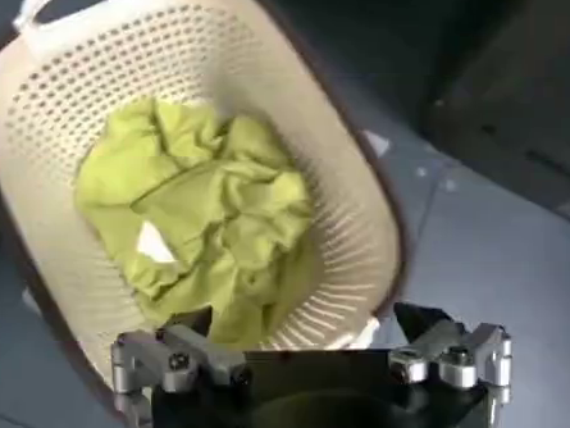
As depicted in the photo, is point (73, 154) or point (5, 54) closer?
point (5, 54)

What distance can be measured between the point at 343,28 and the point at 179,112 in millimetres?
303

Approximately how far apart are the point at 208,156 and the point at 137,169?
3.64 inches

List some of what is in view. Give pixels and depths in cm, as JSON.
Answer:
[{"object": "cloth", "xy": [205, 224], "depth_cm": 51.5}, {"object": "basket", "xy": [33, 128], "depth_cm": 45.4}]

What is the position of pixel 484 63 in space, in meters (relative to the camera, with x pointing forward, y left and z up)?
(0.465, -0.222, 0.167)

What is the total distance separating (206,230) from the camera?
1.701 ft

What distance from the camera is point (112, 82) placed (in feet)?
1.66

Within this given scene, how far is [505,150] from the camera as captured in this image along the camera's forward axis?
21.67 inches

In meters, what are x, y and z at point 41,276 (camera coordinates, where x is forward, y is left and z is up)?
(0.335, 0.193, -0.049)

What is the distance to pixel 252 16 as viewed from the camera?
1.395 feet

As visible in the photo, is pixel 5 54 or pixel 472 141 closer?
pixel 5 54

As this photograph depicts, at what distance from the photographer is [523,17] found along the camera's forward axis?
39.2cm

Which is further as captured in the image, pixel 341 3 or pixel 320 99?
pixel 341 3

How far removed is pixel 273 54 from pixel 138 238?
25.9 centimetres

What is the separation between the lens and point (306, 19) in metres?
0.67

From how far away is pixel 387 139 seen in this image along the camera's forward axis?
63.3 centimetres

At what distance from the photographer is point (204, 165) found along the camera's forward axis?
20.69 inches

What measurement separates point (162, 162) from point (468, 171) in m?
0.44
